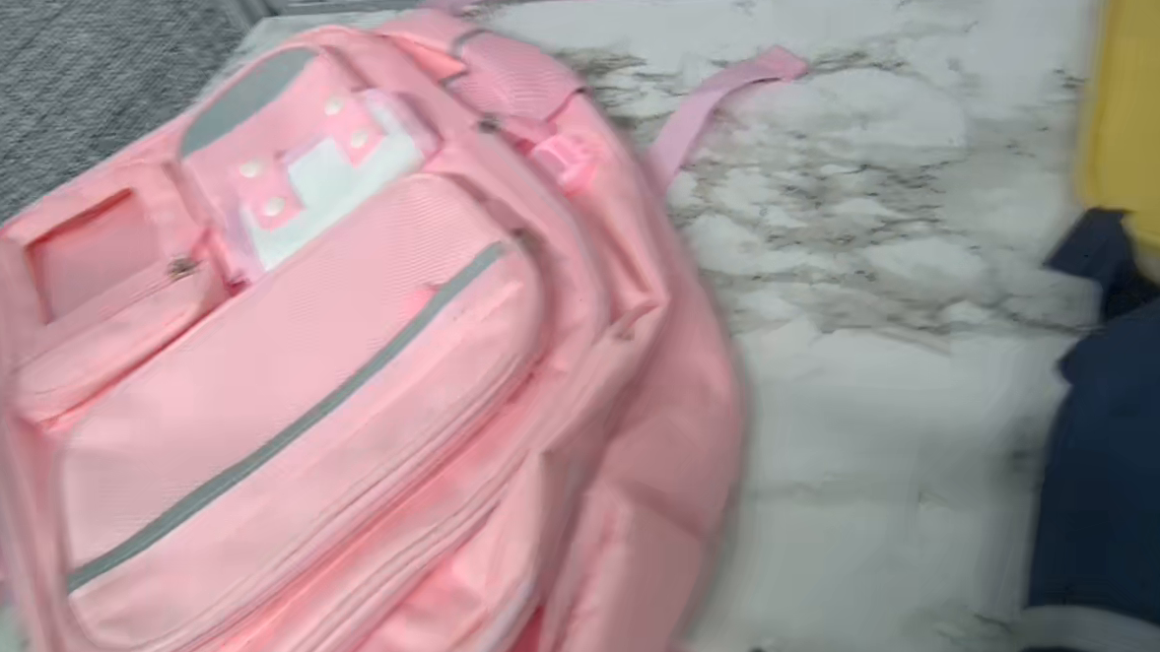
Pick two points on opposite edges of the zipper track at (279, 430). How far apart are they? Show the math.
Actual size ≈ 18.6 cm
Edges: (77, 589), (490, 266)
Size in pixels = √((490 - 77)² + (589 - 266)²) = 524 px
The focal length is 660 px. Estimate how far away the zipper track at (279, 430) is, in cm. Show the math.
Depth = focal length × actual size / size in pixels = 660 × 18.6 / 524 = 23.4 cm
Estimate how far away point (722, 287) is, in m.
0.301
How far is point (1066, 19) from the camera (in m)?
0.325
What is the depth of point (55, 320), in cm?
34.4
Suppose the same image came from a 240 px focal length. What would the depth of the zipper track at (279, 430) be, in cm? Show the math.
Depth = focal length × actual size / size in pixels = 240 × 18.6 / 524 = 8.5 cm
